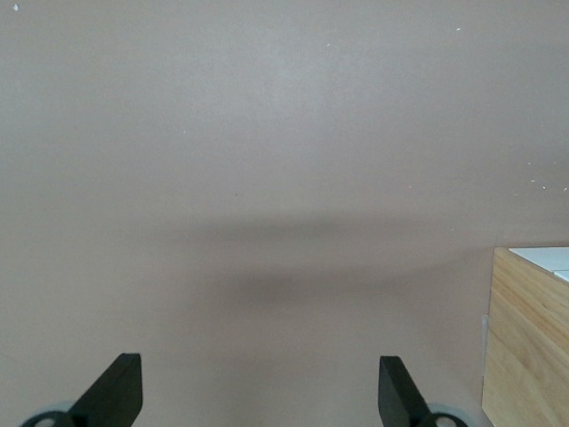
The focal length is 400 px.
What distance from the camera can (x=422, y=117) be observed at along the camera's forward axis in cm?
53.2

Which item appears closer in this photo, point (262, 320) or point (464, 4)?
point (464, 4)

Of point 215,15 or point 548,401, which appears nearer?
point 548,401

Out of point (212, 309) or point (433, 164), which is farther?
point (212, 309)

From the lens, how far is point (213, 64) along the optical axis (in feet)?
1.724

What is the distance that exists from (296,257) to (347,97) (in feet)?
0.754

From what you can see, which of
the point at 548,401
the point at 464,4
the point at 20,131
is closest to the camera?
the point at 548,401

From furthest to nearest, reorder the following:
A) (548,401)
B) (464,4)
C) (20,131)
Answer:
(20,131), (464,4), (548,401)

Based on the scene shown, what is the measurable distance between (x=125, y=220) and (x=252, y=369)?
290 mm

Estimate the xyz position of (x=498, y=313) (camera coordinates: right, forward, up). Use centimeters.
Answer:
(29.7, 55.2, -13.8)

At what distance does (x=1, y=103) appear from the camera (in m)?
0.541

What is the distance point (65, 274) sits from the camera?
58.7 centimetres

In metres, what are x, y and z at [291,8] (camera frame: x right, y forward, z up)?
(0.009, 0.510, 0.261)

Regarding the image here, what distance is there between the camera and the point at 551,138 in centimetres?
53.3

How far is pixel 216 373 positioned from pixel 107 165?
344 millimetres

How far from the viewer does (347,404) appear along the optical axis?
616 mm

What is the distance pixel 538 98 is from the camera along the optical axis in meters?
0.523

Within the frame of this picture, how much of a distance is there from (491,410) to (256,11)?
64.0 centimetres

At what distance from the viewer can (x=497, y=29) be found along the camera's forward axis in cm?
50.8

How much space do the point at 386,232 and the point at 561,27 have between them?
0.342 meters

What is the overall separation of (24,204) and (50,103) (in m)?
0.148

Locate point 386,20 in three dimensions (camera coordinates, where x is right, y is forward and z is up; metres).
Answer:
(0.131, 0.510, 0.247)

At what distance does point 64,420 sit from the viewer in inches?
4.23
